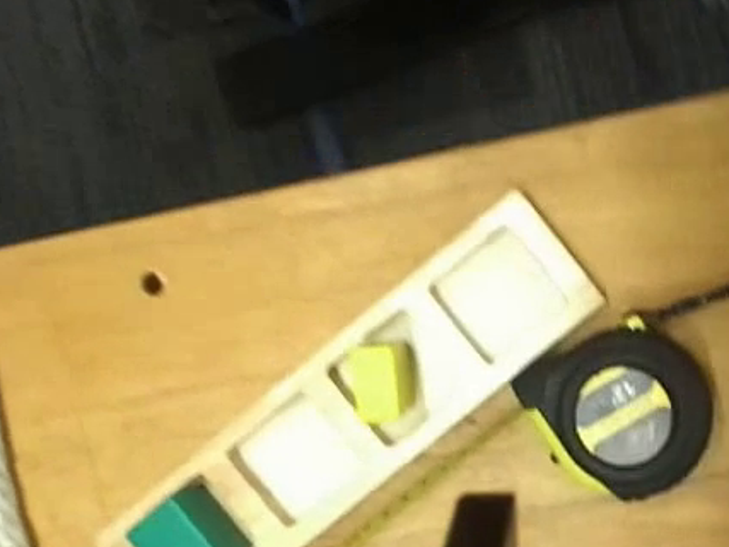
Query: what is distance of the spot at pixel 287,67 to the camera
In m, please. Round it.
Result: 1.4 meters.
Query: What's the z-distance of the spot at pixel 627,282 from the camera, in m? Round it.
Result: 0.5 meters.
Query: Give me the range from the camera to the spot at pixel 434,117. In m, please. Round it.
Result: 1.4 meters.
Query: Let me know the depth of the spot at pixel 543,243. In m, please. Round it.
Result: 0.5 meters.
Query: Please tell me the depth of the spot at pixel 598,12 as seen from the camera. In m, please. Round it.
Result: 1.3 meters.
